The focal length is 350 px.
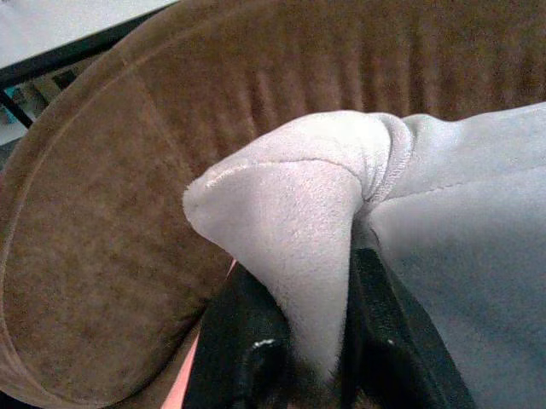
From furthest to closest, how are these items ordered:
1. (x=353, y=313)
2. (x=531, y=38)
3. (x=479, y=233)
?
1. (x=531, y=38)
2. (x=479, y=233)
3. (x=353, y=313)

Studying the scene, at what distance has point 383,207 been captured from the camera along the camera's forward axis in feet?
0.32

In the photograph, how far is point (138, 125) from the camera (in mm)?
429

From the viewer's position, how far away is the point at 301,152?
2.68 inches

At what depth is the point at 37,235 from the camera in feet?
1.33

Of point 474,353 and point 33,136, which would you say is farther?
point 33,136

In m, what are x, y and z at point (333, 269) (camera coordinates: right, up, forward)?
(0.010, -0.012, 0.061)

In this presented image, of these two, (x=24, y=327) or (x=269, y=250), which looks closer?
(x=269, y=250)

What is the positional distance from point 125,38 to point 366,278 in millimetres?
461

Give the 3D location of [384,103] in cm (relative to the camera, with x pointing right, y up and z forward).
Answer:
(12.3, 11.4, 39.6)

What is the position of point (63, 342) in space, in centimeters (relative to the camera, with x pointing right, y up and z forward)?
(-25.4, -16.7, 41.4)

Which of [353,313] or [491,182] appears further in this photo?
[491,182]

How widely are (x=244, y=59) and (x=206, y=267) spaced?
0.956 ft

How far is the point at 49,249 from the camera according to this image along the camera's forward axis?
0.41 meters

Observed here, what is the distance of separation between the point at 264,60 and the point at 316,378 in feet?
1.32

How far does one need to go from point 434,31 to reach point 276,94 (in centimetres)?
18.0

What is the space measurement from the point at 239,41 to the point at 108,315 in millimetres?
378

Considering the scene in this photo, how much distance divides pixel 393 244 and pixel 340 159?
3.2cm

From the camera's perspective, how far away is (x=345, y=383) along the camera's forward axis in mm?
62

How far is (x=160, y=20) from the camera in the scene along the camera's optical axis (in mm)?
406

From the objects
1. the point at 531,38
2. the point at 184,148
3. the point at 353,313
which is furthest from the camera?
the point at 184,148

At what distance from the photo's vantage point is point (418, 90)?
1.243 ft

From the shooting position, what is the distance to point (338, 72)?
400mm
